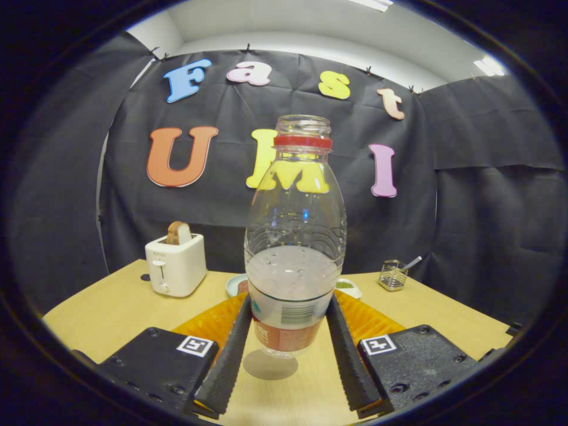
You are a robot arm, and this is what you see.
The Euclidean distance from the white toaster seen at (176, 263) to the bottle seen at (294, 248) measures 43.3 cm.
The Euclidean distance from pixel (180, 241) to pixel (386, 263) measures 70.7 cm.
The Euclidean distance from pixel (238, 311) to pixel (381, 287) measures 60.8 cm.
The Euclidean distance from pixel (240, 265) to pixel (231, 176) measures 39.6 cm.
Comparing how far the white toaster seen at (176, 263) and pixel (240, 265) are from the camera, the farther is pixel (240, 265).
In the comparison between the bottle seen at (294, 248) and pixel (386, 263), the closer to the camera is the bottle seen at (294, 248).
